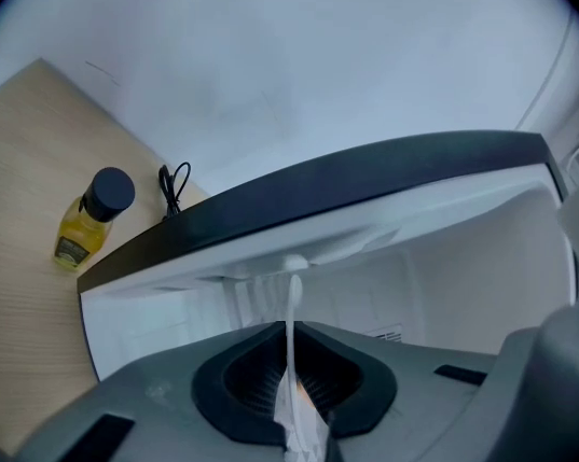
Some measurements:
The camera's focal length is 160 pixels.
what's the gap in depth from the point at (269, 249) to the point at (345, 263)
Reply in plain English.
by 0.178 metres

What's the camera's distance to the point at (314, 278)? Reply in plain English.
Looks like 0.240 metres.

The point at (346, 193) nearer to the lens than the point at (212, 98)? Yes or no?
Yes.

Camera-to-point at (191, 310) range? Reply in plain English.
0.251 metres from the camera.

